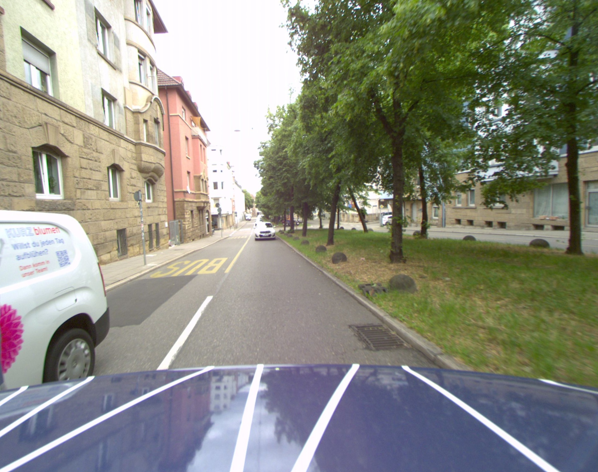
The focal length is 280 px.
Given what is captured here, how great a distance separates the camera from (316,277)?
27.8 feet

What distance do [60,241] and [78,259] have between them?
0.28 meters

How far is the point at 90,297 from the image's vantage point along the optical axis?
2828 mm

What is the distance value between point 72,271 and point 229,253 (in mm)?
13257

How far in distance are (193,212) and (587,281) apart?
2624 cm

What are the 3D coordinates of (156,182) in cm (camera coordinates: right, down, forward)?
(-908, -338, 1664)

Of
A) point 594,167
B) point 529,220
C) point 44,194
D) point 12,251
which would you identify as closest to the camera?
point 12,251

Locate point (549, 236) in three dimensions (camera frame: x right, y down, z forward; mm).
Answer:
(13753, -50, 17961)

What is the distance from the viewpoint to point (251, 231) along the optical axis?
139ft

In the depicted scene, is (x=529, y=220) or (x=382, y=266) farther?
(x=529, y=220)

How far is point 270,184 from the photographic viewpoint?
19.9 m

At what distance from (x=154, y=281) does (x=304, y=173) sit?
42.6ft

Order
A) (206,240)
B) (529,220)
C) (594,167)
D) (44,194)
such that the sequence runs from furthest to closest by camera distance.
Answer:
1. (206,240)
2. (529,220)
3. (594,167)
4. (44,194)

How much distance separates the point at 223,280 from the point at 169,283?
5.47 feet

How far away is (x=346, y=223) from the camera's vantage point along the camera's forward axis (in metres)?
54.0

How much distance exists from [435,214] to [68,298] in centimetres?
3453

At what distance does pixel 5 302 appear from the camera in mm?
1872

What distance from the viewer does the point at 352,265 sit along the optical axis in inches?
365

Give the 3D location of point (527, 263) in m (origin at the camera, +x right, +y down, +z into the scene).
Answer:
(5.39, 0.64, 7.69)

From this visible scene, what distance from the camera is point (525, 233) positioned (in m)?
20.0

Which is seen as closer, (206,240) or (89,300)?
(89,300)

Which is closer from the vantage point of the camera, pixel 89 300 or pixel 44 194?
pixel 89 300

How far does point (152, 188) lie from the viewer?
16575 mm
